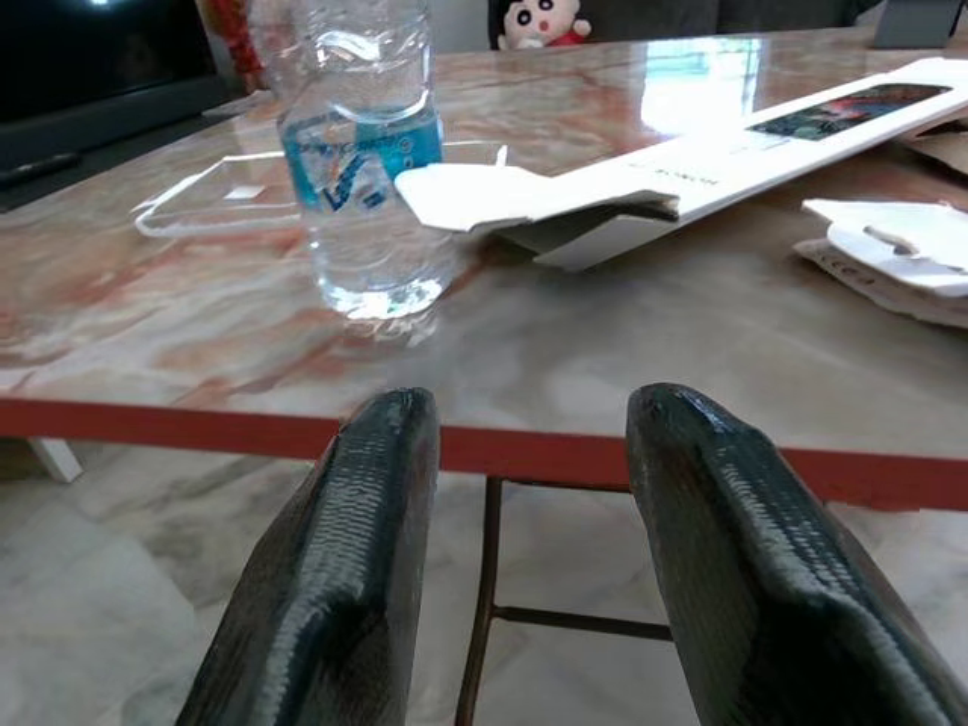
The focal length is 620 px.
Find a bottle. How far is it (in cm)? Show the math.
Location: (365, 124)
Edges: (289, 165), (441, 150)
Size in pixels = √((441 - 289)² + (165 - 150)²) = 153 px
Actual size ≈ 5.1 cm
Distance from the camera = focal length × actual size / size in pixels = 620 × 5.1 / 153 = 20.7 cm
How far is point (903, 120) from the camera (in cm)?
27.0
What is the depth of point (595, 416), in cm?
17.2
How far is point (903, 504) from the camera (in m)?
0.156
